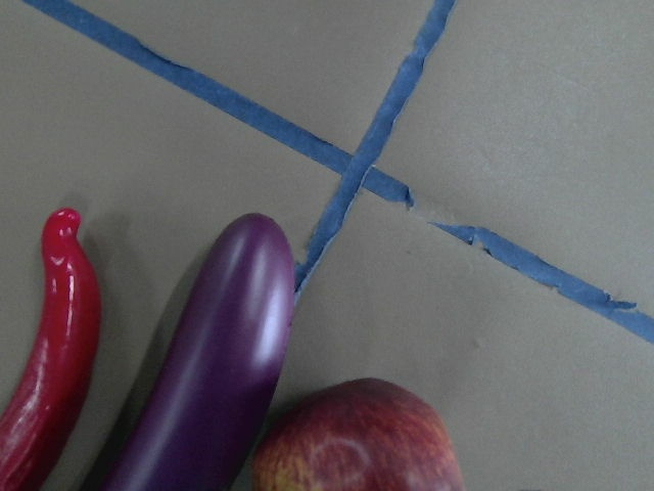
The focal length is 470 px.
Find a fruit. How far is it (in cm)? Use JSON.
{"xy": [362, 435], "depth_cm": 13.7}
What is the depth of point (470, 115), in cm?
21.3
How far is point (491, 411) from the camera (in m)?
0.204
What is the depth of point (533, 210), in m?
0.211
